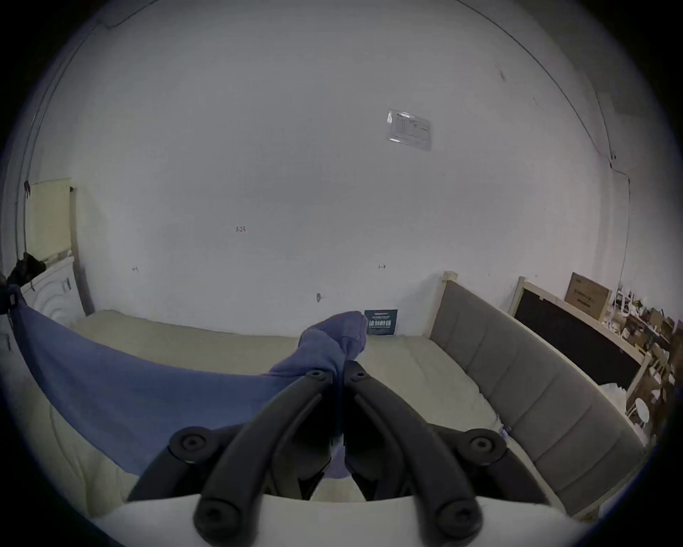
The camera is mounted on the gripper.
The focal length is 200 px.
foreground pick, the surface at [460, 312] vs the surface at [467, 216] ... the surface at [460, 312]
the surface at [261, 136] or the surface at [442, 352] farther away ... the surface at [442, 352]
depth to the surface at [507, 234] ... 95.7 cm
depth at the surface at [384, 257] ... 87.1 cm
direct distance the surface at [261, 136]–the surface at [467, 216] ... 101.5 cm
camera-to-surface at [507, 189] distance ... 87.1 cm
